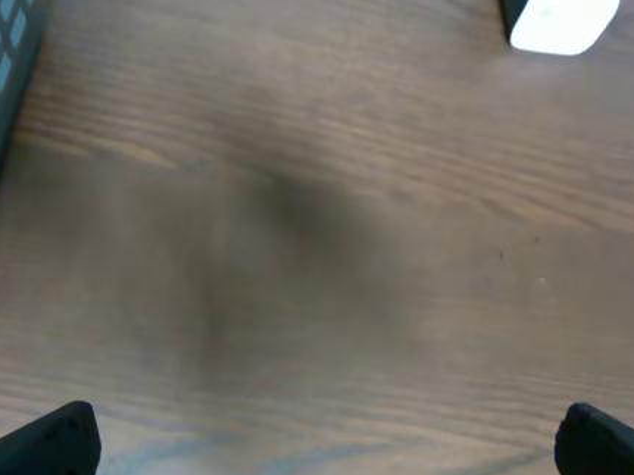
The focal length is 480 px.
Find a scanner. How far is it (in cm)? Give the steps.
Pixel: (562, 18)
Endpoints: (503, 25), (608, 25)
Size in the image = 608 − 503 = 105 px
Physical size ≈ 9.3 cm
Distance from the camera = focal length × physical size / size in the image = 480 × 9.3 / 105 = 42.5 cm
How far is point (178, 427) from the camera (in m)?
0.296
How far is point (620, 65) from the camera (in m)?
0.485
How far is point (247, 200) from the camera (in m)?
0.355
